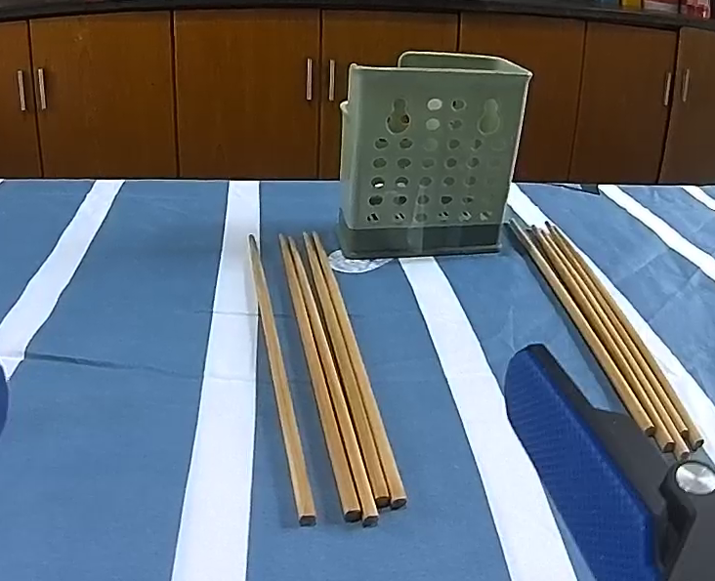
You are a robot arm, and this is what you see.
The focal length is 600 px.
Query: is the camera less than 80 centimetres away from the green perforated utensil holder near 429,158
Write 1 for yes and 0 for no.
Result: 1
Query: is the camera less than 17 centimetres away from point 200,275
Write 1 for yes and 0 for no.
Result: 0
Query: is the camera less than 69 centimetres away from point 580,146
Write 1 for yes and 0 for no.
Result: 0
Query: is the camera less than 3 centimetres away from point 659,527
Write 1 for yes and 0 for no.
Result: 0
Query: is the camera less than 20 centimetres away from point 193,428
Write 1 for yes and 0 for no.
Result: 0
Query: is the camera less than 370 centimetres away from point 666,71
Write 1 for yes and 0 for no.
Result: 1
